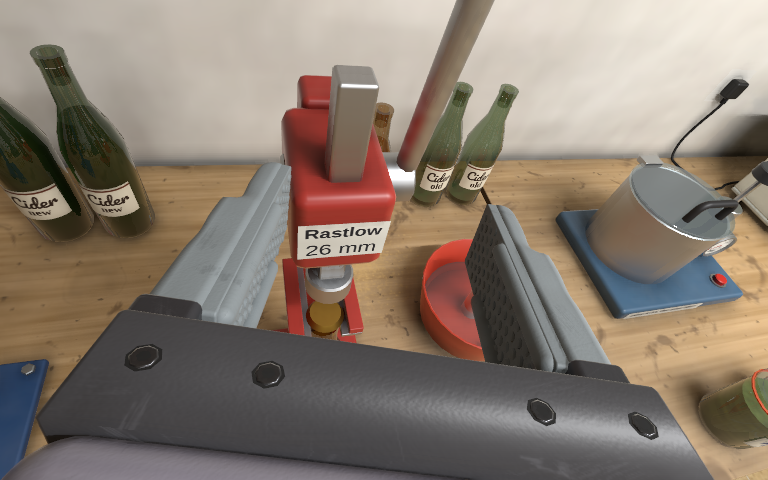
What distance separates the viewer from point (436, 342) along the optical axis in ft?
1.975

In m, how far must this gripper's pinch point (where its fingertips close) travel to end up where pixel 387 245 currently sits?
0.548

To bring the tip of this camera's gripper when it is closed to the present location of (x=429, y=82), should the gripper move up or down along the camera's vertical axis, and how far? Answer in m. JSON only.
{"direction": "up", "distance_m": 0.066}

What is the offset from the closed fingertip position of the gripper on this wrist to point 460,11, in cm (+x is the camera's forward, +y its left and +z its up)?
(0.4, -3.0, 8.1)

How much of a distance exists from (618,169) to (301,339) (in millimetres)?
1095

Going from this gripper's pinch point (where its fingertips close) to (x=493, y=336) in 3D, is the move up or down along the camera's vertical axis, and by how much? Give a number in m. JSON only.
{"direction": "down", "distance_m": 0.038}

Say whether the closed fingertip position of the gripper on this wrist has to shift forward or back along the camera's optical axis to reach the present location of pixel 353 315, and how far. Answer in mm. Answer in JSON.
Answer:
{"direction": "forward", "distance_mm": 180}

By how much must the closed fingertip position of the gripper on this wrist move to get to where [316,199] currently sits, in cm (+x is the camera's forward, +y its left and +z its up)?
(4.3, 3.3, 1.1)

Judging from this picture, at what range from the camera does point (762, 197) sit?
0.921 metres

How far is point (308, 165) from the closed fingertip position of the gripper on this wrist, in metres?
0.073

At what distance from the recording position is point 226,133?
70.9 centimetres

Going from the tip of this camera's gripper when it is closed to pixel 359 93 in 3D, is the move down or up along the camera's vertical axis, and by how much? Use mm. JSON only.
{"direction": "up", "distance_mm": 51}

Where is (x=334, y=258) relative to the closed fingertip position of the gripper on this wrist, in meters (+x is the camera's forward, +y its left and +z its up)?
(0.083, 0.029, -0.020)

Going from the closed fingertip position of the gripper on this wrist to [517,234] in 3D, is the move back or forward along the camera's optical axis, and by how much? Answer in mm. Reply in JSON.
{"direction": "back", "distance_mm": 21}

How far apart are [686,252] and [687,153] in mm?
603

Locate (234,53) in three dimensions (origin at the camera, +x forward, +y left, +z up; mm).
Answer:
(601, 226, 281)

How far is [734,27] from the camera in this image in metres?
0.769

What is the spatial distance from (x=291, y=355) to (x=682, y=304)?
0.848m

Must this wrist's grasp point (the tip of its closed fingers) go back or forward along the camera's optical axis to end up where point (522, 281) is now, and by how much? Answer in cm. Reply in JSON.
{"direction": "back", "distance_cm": 4.2}

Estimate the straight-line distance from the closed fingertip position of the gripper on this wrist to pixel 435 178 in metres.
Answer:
0.573
